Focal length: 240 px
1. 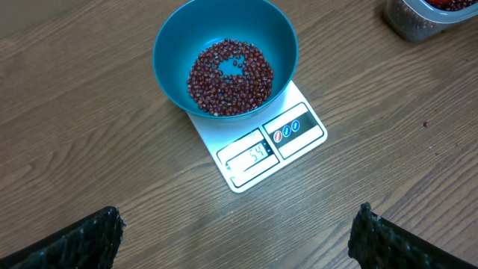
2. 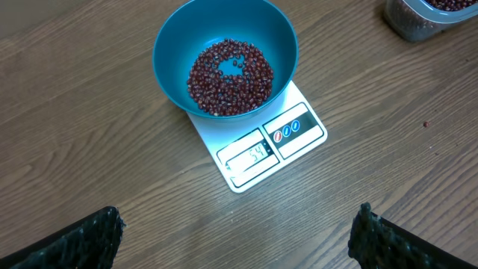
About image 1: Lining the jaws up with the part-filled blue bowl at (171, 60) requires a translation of 3.4 inches to the left and 0.8 inches up.
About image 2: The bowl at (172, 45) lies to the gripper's left.
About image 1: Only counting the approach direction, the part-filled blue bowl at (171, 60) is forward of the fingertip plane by 9.7 inches.
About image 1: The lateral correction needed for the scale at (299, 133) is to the right.
